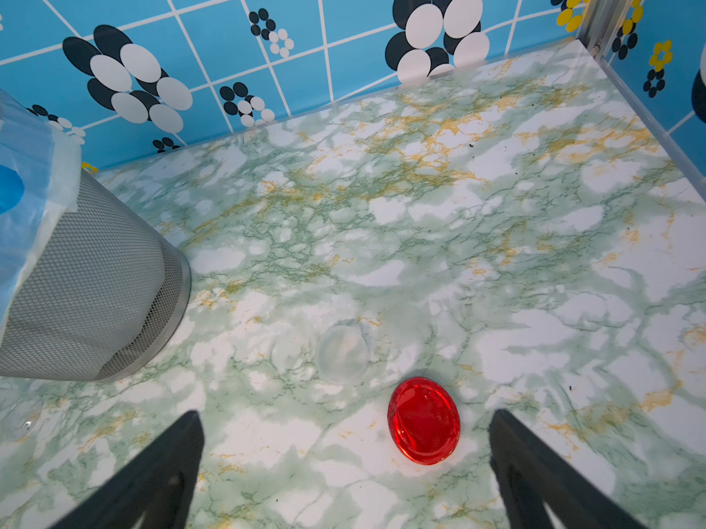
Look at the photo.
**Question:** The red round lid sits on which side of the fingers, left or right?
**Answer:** right

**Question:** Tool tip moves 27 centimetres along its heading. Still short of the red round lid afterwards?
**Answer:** no

